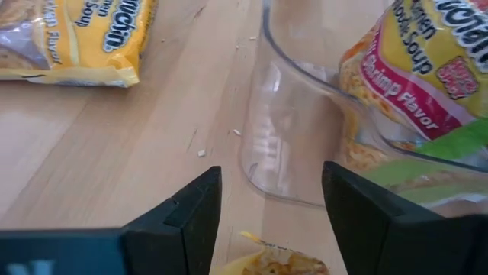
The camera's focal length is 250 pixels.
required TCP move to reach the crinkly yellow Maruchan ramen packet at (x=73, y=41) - 12.3 centimeters left, 5.8 centimeters up, 7.9 centimeters forward.
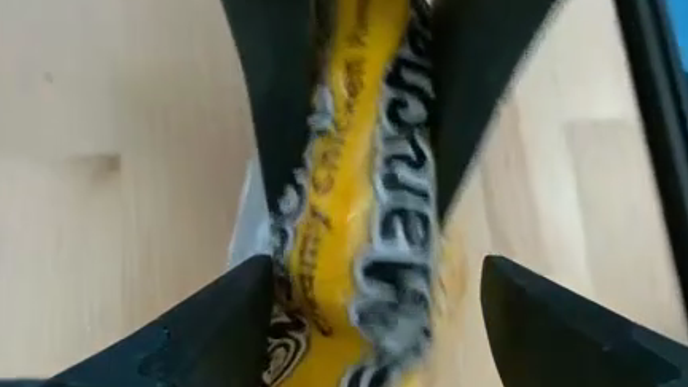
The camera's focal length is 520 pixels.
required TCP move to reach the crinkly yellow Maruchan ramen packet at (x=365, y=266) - 0.3 centimeters left, 0.8 centimeters up, 1.1 centimeters back.
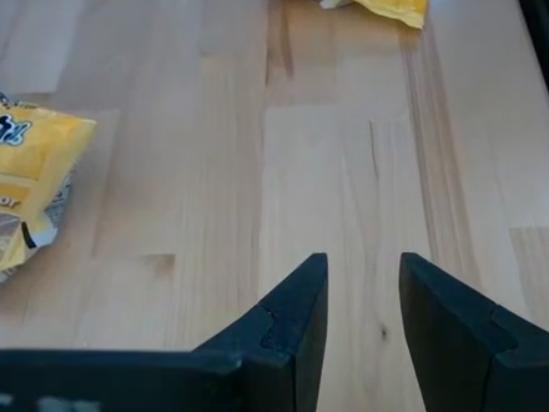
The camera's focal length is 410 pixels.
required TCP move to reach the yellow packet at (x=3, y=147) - 17.3 centimeters left, 1.0 centimeters up, 10.1 centimeters forward.
